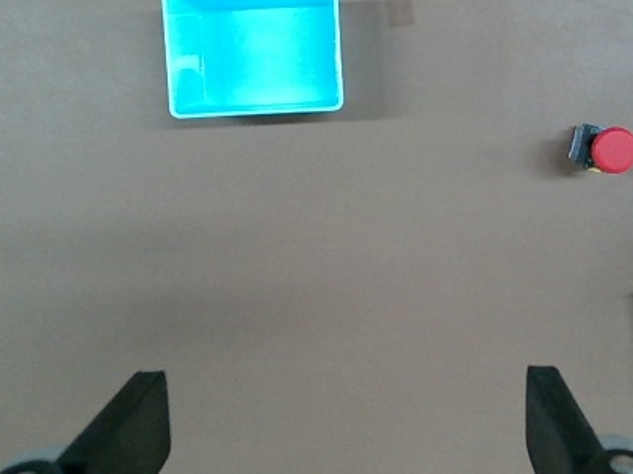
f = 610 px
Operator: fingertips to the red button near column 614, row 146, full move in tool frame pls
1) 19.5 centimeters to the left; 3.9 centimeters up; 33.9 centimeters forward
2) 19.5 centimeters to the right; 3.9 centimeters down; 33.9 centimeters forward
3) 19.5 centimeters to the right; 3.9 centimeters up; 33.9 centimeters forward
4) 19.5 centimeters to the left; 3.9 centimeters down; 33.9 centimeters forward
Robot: 3
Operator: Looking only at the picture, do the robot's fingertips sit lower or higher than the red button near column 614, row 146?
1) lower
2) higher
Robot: 1
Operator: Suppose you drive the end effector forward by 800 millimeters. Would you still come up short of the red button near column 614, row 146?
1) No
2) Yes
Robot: 1
